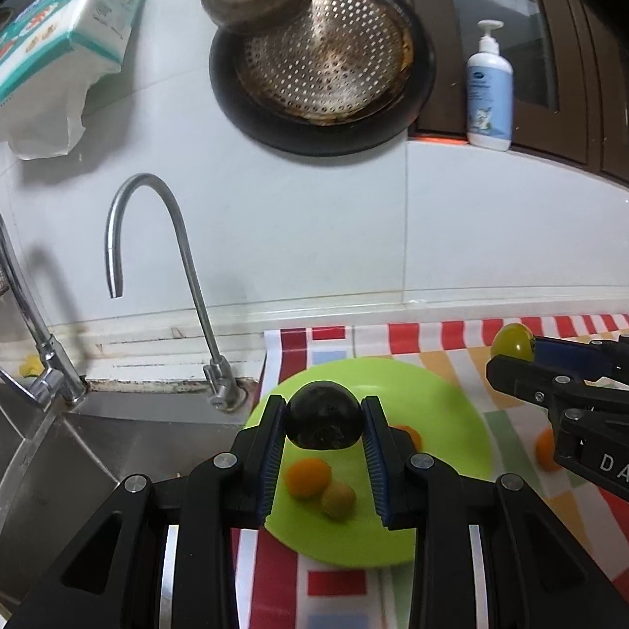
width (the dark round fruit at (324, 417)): 3 centimetres
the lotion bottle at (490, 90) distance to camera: 23 centimetres
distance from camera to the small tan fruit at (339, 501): 19 centimetres
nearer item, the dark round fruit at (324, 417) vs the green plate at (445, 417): the dark round fruit
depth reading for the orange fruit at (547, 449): 20 centimetres
